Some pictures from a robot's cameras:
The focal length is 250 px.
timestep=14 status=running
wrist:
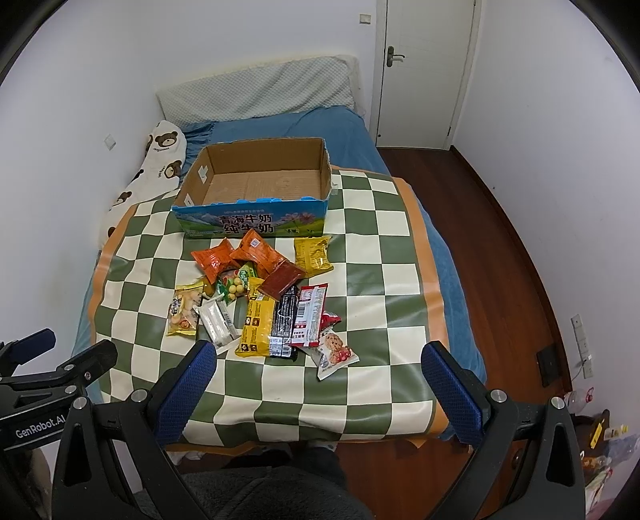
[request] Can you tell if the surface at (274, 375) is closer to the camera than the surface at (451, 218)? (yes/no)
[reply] yes
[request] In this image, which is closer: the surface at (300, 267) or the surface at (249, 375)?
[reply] surface at (249, 375)
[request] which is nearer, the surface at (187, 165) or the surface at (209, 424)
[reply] surface at (209, 424)
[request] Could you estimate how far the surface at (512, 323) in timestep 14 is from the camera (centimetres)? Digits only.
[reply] 113.4
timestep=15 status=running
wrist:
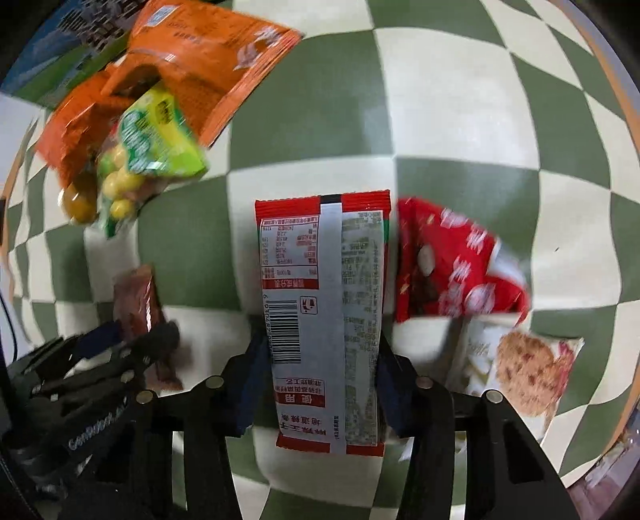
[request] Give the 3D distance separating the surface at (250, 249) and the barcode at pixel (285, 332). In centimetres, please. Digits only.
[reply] 4.4
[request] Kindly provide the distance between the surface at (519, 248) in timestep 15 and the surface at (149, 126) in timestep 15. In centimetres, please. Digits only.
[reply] 20.8
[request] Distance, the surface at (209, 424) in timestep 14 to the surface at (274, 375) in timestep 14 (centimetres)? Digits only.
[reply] 17.5
